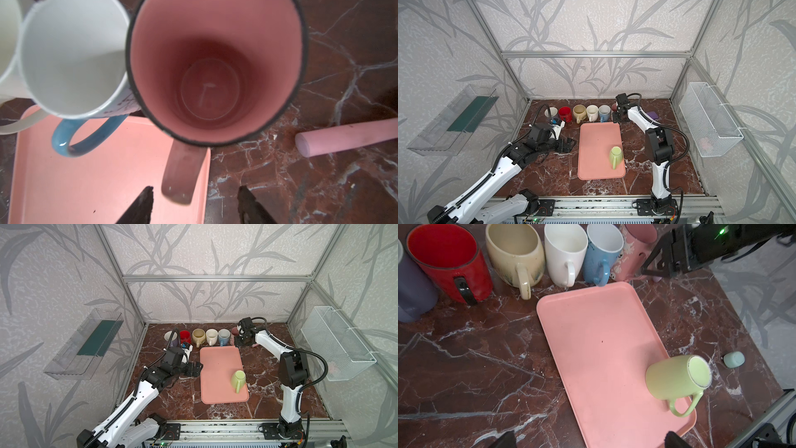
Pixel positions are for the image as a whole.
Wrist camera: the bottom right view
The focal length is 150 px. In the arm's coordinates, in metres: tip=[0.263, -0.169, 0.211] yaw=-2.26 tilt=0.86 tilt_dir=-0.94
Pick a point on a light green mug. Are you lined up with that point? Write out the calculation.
Light green mug: pixel (677, 377)
Where the gripper would land if it went straight down: (560, 424)
Gap right in the image ~ 0.203 m
Gap up in the image ~ 0.076 m
Image right, in the arm's axes = (cos(yaw), sin(yaw)) = (cos(-2.26), sin(-2.26)) = (-0.636, -0.772)
Image up, in the arm's axes = (-sin(yaw), cos(yaw)) = (0.772, -0.636)
Move = gap right * image right + gap up * image up = 0.203 * (-0.636, -0.772) + 0.076 * (0.772, -0.636) = (-0.070, -0.205) m
New position = tip + move = (0.263, -0.169) + (-0.070, -0.205) = (0.193, -0.374) m
Distance to move = sqrt((-0.070)**2 + (-0.205)**2) = 0.217 m
Lined up (within 0.02 m)? 0.217 >= 0.02, so no
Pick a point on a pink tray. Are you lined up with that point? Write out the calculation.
Pink tray: pixel (599, 361)
Where the gripper would land if it went straight down: (560, 424)
Gap right in the image ~ 0.076 m
Gap up in the image ~ 0.121 m
Image right, in the arm's axes = (cos(yaw), sin(yaw)) = (cos(-2.26), sin(-2.26)) = (-0.636, -0.772)
Image up, in the arm's axes = (-sin(yaw), cos(yaw)) = (0.772, -0.636)
Move = gap right * image right + gap up * image up = 0.076 * (-0.636, -0.772) + 0.121 * (0.772, -0.636) = (0.045, -0.136) m
New position = tip + move = (0.263, -0.169) + (0.045, -0.136) = (0.308, -0.305) m
Distance to move = sqrt(0.045**2 + (-0.136)**2) = 0.143 m
Lined up (within 0.02 m)? 0.143 >= 0.02, so no
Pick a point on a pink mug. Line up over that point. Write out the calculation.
Pink mug: pixel (635, 246)
Where the gripper would land if it went straight down: (560, 424)
Gap right in the image ~ 0.126 m
Gap up in the image ~ 0.335 m
Image right, in the arm's axes = (cos(yaw), sin(yaw)) = (cos(-2.26), sin(-2.26)) = (-0.636, -0.772)
Image up, in the arm's axes = (-sin(yaw), cos(yaw)) = (0.772, -0.636)
Move = gap right * image right + gap up * image up = 0.126 * (-0.636, -0.772) + 0.335 * (0.772, -0.636) = (0.178, -0.310) m
New position = tip + move = (0.263, -0.169) + (0.178, -0.310) = (0.441, -0.479) m
Distance to move = sqrt(0.178**2 + (-0.310)**2) = 0.357 m
Lined up before the move (within 0.02 m)? 0.357 >= 0.02, so no
